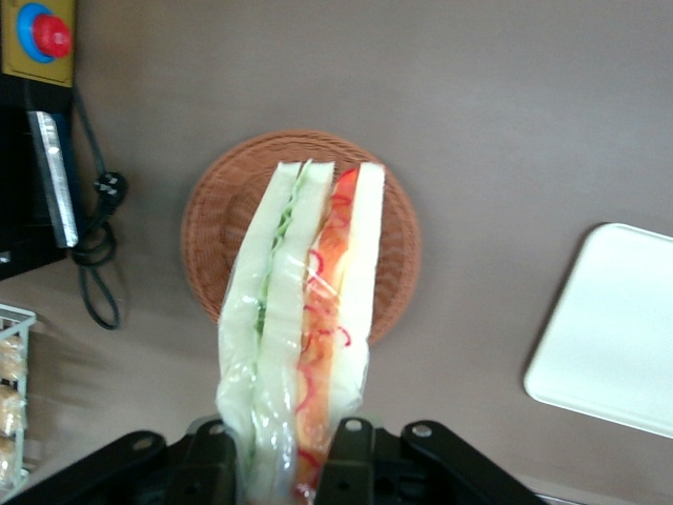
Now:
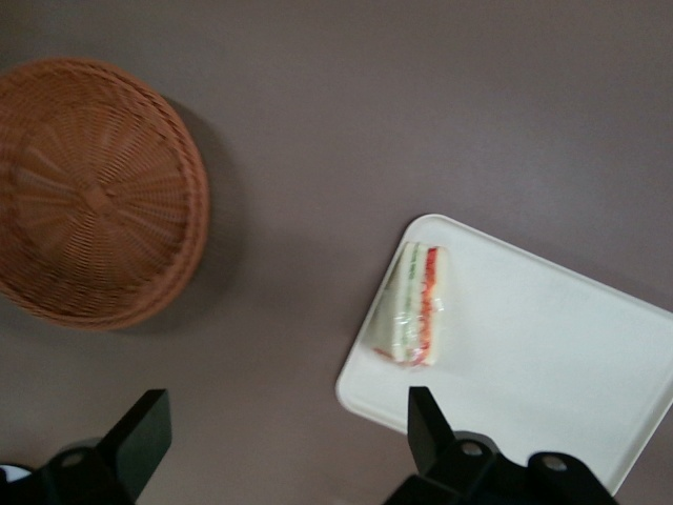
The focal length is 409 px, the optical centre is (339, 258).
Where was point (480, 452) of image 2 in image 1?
on the gripper
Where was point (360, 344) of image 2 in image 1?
[545, 343]
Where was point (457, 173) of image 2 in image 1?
[634, 181]
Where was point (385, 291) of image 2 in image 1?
[568, 294]
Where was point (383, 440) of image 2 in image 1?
[567, 422]
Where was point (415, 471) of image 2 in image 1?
[598, 446]
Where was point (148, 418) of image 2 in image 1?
on the gripper
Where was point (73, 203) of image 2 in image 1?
hidden
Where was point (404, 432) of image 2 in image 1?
[587, 414]
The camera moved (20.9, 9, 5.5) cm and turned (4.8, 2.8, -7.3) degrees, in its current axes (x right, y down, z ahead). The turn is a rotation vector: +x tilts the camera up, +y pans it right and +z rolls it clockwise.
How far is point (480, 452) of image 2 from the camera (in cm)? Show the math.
Same point in image 1: it moves with the camera, so can't triangulate
Estimated depth ≈ 10.3 cm
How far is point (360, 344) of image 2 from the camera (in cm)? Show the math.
Same point in image 1: (545, 343)
Lens distortion: small
Without the rotation = (545, 343) rotated by (-4.8, -2.8, 7.3) degrees = (511, 402)
Parallax in x = 511 − 360 = 151 px
Pixels from centre = 511 − 339 = 172 px
Depth = (focal length × move right − pixels from centre × move ahead) / parallax = (409 × 20.9 − 172 × 5.5) / 151 = (8548.1 − 946) / 151 = 7602.1 / 151 = 50.3 cm
